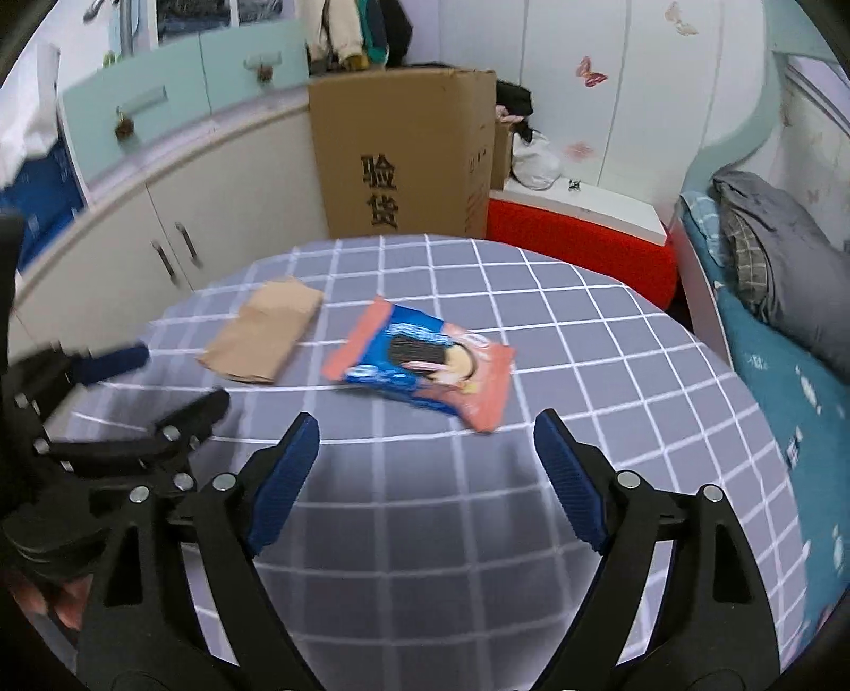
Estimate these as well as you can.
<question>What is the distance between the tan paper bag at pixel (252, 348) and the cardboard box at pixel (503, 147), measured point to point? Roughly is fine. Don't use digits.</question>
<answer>One hundred ten centimetres</answer>
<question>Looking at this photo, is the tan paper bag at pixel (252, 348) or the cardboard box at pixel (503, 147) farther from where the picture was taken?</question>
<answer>The cardboard box</answer>
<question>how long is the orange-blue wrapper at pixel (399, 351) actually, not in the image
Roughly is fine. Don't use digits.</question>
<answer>Nine centimetres</answer>
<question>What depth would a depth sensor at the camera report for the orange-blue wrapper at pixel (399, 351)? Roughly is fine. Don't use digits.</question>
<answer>Seventeen centimetres</answer>
